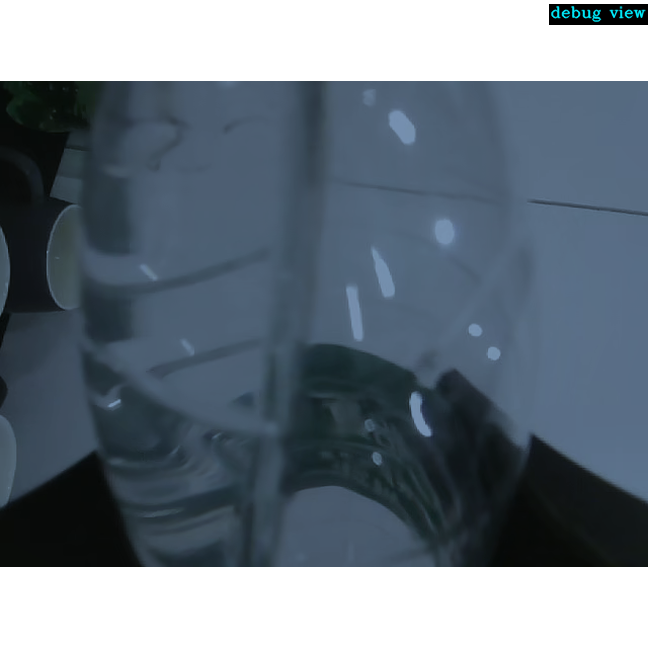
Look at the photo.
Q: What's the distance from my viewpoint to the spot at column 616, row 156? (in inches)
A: 15.8 inches
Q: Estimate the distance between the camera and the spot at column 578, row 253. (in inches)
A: 15.9 inches
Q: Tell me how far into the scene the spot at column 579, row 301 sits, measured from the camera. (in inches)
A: 15.7 inches
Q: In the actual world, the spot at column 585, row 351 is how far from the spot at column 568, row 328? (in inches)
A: 0.9 inches
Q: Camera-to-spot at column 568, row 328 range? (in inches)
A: 15.7 inches
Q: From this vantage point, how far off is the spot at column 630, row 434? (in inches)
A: 15.1 inches
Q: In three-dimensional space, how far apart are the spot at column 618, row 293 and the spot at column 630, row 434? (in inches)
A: 4.3 inches
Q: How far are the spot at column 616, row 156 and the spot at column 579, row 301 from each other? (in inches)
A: 4.7 inches
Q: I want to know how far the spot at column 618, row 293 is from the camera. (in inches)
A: 15.5 inches
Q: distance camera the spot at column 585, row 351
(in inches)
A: 15.5 inches
